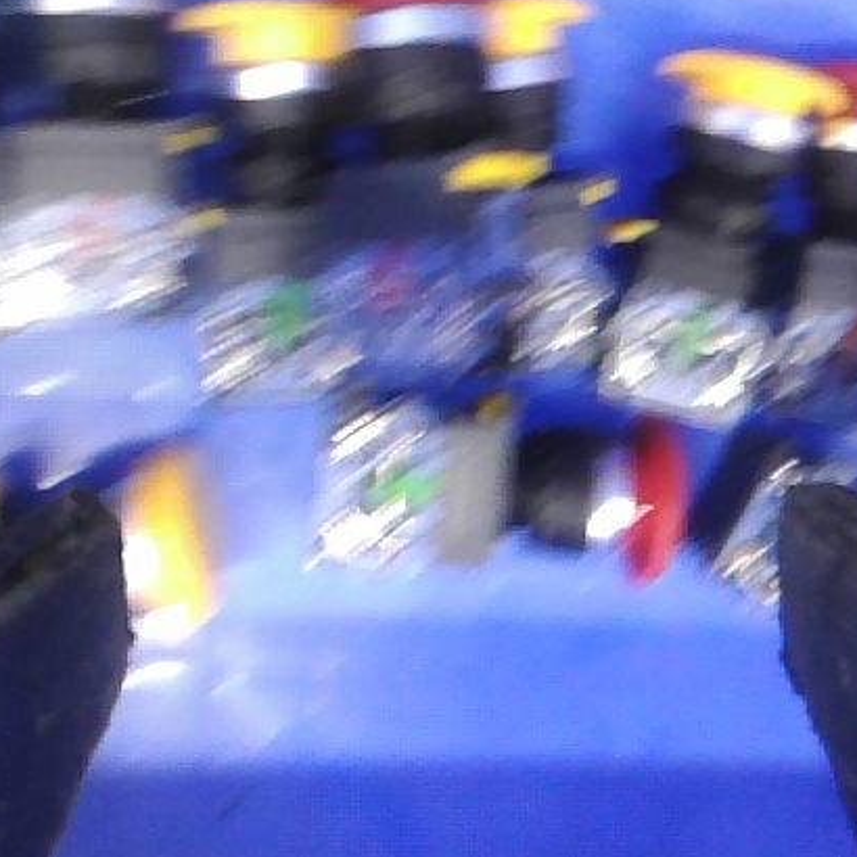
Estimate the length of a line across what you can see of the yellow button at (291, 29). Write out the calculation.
Physical size ≈ 2.7 cm
Endpoints: (208, 35), (348, 26)
Size in the image = sqrt((348 - 208)^2 + (35 - 26)^2) = 140 px
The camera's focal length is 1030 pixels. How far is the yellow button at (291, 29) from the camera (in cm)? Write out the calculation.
Depth = focal length * physical size / size in the image = 1030 * 2.7 / 140 = 19.9 cm
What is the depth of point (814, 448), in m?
0.24
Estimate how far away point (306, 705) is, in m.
0.24
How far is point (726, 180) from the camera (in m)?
0.21
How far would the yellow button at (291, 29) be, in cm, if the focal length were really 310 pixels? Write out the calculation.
Depth = focal length * physical size / size in the image = 310 * 2.7 / 140 = 6.0 cm
